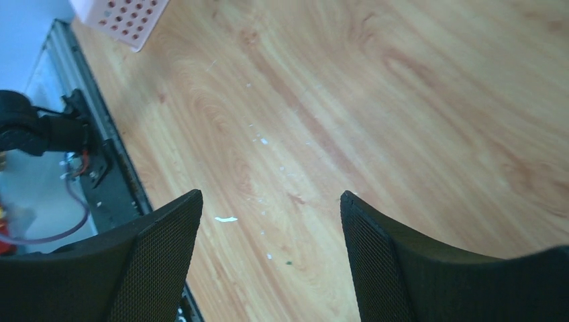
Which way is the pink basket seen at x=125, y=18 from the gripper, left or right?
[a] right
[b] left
b
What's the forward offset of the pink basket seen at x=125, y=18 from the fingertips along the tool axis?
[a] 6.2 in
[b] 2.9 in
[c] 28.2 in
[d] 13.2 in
d
